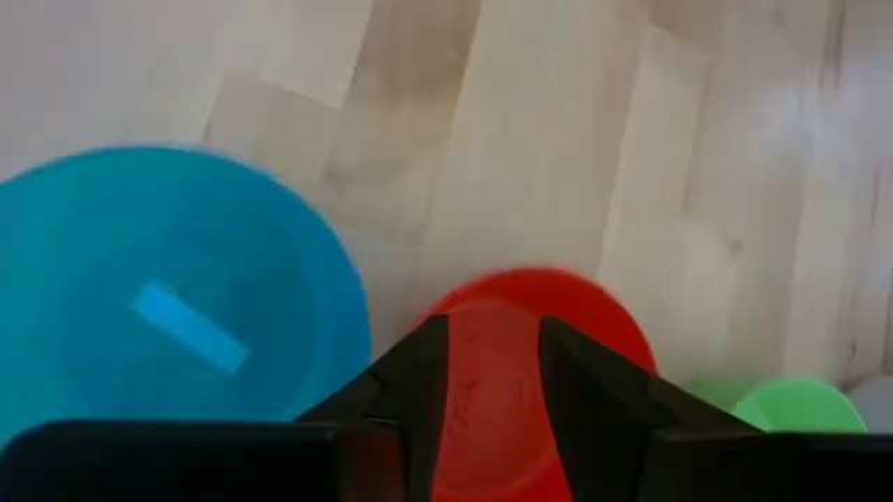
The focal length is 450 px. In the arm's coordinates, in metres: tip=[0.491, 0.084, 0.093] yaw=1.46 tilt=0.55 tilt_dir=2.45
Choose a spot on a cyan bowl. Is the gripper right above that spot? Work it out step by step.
Cyan bowl: pixel (279, 279)
Spot straight below the gripper: (405, 320)
Gap right in the picture ≈ -0.052 m
Gap up in the picture ≈ 0.017 m
Picture right, in the arm's axes = (cos(yaw), sin(yaw)) = (cos(1.46), sin(1.46)) = (0.111, 0.994)
Picture up, in the arm's axes = (-sin(yaw), cos(yaw)) = (-0.994, 0.111)
Move = gap right · picture right + gap up · picture up = -0.052 · (0.111, 0.994) + 0.017 · (-0.994, 0.111) = (-0.023, -0.050) m
Target = tip + move = (0.491, 0.084) + (-0.023, -0.050) = (0.468, 0.034) m
Distance to move = √((-0.023)² + (-0.050)²) = 0.055 m
Lined up (within 0.02 m)? 0.055 ≥ 0.02, so no
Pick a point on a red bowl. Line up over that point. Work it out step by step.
Red bowl: pixel (519, 335)
Spot straight below the gripper: (405, 320)
Gap right in the picture ≈ 0.054 m
Gap up in the picture ≈ -0.007 m
Picture right, in the arm's axes = (cos(yaw), sin(yaw)) = (cos(1.46), sin(1.46)) = (0.111, 0.994)
Picture up, in the arm's axes = (-sin(yaw), cos(yaw)) = (-0.994, 0.111)
Move = gap right · picture right + gap up · picture up = 0.054 · (0.111, 0.994) + (-0.007) · (-0.994, 0.111) = (0.013, 0.053) m
Target = tip + move = (0.491, 0.084) + (0.013, 0.053) = (0.504, 0.137) m
Distance to move = √(0.013² + 0.053²) = 0.055 m
Lined up already (within 0.02 m)? 0.055 ≥ 0.02, so no
